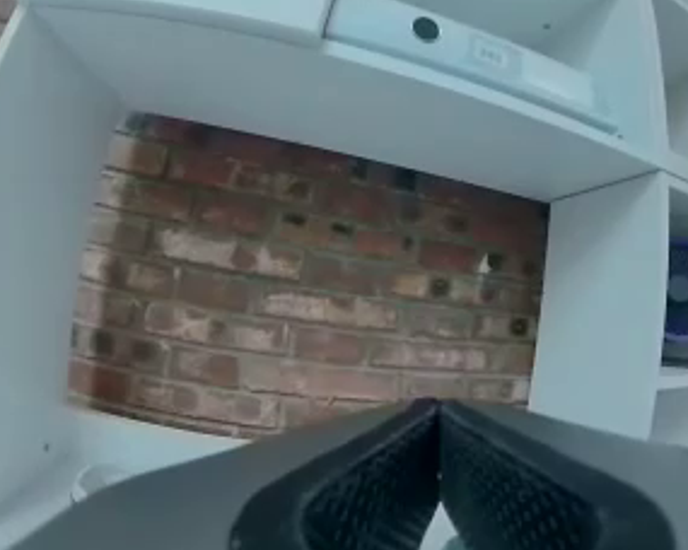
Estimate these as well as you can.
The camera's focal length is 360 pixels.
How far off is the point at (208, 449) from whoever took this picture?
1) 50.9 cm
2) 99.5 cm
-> 1
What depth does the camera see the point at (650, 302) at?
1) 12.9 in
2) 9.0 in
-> 1
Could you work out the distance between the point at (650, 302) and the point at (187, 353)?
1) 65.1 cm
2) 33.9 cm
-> 1
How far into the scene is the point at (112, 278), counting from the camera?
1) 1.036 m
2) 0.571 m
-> 2
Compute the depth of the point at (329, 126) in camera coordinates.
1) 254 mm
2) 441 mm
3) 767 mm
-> 2
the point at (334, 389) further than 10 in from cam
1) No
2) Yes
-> 2
